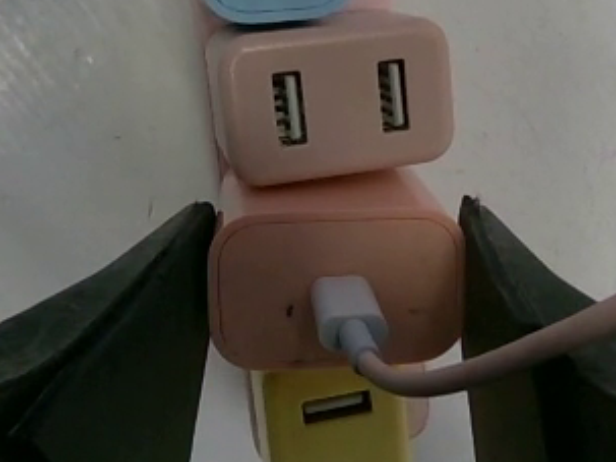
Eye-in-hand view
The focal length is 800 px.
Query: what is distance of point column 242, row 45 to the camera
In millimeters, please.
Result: Depth: 129 millimeters.
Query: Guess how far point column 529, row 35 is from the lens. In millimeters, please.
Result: Depth: 209 millimeters.
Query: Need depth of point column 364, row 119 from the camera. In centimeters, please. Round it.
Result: The depth is 13 centimeters.
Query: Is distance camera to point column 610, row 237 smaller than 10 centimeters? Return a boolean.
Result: false
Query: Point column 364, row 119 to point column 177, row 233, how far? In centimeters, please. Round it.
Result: The distance is about 4 centimeters.
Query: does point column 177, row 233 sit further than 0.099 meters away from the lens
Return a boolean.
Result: true
